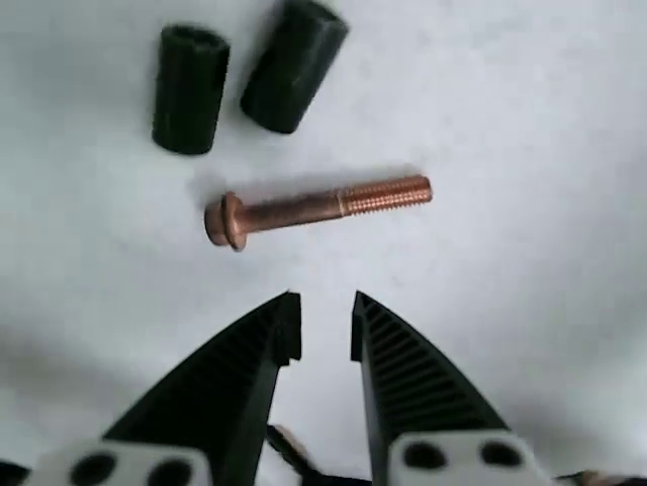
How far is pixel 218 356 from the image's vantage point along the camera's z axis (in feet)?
0.340

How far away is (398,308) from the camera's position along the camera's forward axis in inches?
7.28

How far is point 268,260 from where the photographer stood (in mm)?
177

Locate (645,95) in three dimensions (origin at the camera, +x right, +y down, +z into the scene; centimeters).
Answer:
(9.0, -3.9, 12.4)

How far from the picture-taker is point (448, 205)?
152 millimetres

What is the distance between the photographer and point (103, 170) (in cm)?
15.9

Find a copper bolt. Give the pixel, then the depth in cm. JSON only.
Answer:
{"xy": [318, 205], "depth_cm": 15.0}

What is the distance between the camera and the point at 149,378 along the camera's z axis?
23.8 cm

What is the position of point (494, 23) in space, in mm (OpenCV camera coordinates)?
(46, -54, 117)

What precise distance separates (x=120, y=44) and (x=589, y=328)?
0.630ft

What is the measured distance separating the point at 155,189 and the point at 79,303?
8.1cm

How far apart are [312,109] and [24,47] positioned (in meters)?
0.086

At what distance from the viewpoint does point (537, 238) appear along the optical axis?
0.157 metres

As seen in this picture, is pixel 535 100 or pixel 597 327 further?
pixel 597 327

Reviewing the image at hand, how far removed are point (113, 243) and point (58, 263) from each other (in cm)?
3.1

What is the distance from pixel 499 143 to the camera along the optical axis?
13.6 centimetres

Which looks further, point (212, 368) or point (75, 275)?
point (75, 275)

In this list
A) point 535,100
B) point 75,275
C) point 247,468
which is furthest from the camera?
point 75,275
